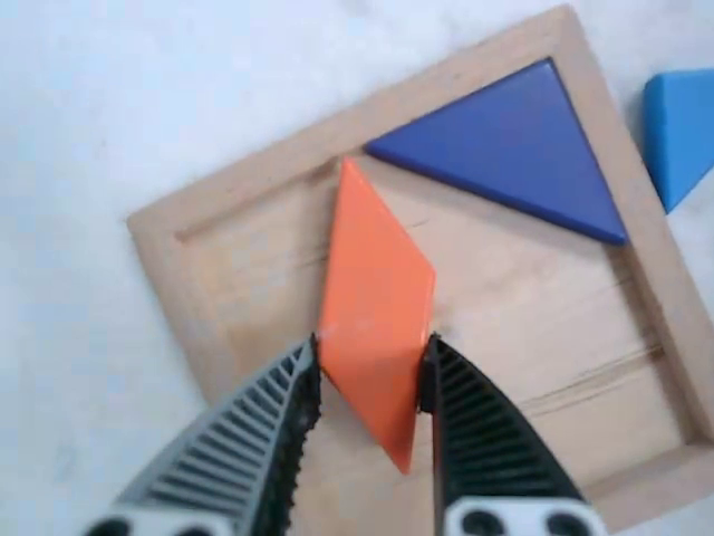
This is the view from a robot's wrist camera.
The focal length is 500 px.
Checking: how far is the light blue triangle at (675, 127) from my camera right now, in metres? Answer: 0.120 m
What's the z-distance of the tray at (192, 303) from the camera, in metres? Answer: 0.130 m
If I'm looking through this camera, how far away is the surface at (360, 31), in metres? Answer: 0.132 m
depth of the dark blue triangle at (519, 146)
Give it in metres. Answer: 0.121 m
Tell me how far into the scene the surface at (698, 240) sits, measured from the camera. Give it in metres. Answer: 0.129 m
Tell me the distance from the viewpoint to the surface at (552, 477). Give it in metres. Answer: 0.081 m
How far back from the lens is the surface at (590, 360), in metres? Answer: 0.128 m
